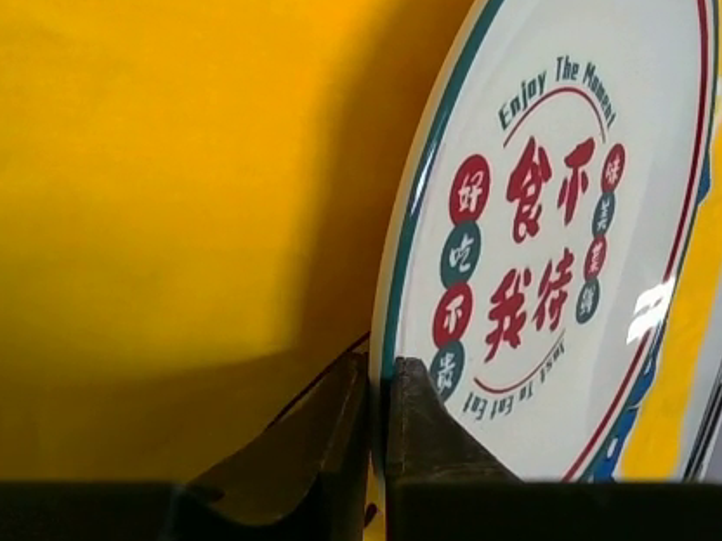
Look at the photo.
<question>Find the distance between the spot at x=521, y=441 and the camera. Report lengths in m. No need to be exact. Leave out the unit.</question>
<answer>0.23</answer>
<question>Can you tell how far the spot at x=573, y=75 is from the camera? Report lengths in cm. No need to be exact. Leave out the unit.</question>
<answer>19</answer>
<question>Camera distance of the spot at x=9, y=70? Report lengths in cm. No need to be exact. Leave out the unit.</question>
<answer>9</answer>
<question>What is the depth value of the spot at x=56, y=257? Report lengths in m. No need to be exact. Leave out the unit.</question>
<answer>0.10</answer>
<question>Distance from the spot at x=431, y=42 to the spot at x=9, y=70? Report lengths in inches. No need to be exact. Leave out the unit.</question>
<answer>3</answer>
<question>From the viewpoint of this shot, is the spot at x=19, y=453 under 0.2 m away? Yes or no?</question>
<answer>Yes.</answer>
